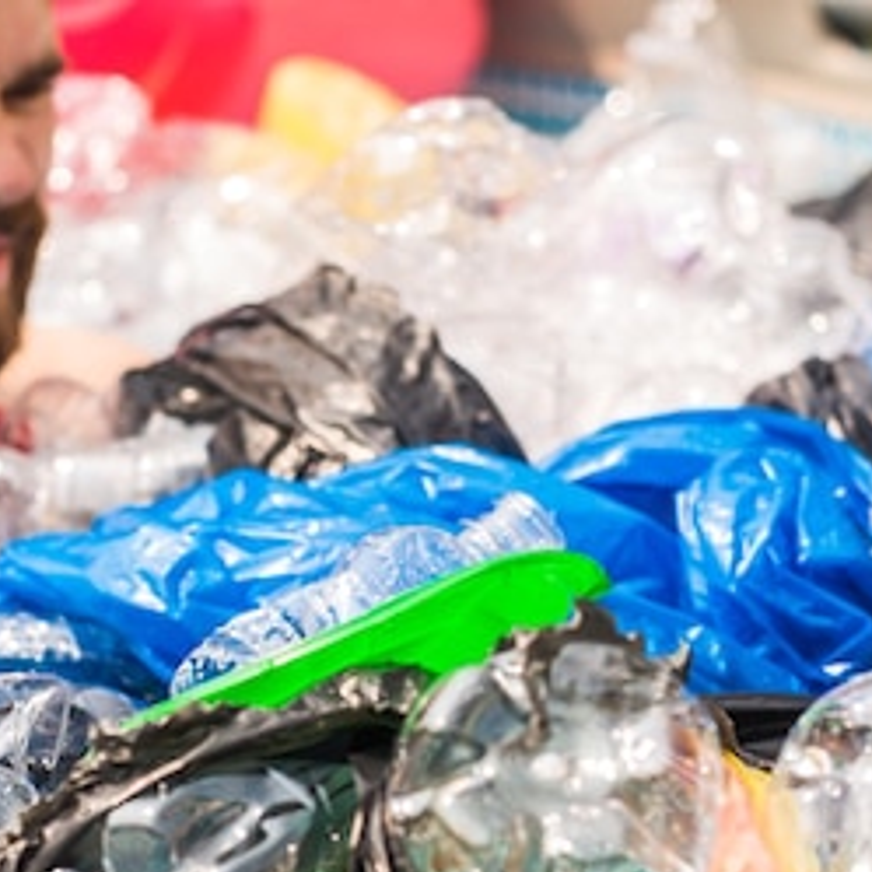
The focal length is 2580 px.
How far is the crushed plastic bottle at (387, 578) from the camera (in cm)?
224.2
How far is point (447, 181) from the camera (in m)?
3.859
